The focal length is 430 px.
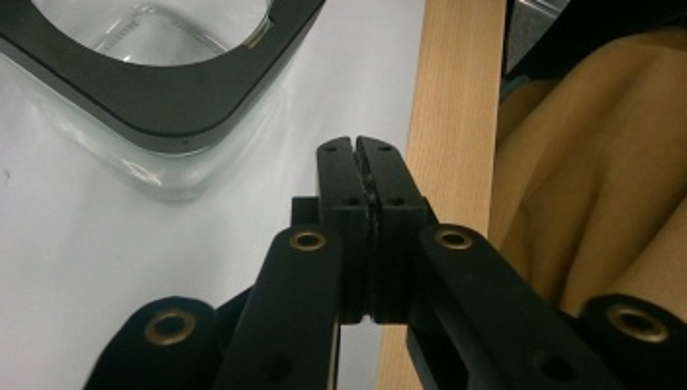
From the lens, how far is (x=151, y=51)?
0.564 ft

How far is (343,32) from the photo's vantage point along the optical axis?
208mm

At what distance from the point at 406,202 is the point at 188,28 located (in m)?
0.15

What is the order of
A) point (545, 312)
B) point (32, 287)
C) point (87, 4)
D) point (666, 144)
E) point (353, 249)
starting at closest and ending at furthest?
1. point (545, 312)
2. point (353, 249)
3. point (32, 287)
4. point (87, 4)
5. point (666, 144)

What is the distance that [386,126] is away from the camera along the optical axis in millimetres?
205

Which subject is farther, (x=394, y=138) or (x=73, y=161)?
(x=394, y=138)

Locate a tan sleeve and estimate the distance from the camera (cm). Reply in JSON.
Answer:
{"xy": [613, 189], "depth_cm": 23.2}

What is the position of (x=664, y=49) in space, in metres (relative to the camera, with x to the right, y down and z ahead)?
(0.210, -0.095, 0.283)

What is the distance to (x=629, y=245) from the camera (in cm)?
21.6

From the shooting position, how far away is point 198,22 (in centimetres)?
18.2

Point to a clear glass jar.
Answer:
(147,57)

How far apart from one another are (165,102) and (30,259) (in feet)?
0.32

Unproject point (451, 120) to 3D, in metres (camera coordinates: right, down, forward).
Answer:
(0.057, -0.040, 0.228)

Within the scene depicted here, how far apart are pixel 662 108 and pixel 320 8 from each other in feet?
0.77

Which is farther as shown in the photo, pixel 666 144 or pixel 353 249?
pixel 666 144

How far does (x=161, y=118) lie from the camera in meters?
0.09

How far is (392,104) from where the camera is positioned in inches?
8.23

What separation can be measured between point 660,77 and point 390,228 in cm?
27.4

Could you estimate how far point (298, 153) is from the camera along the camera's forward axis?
186 mm
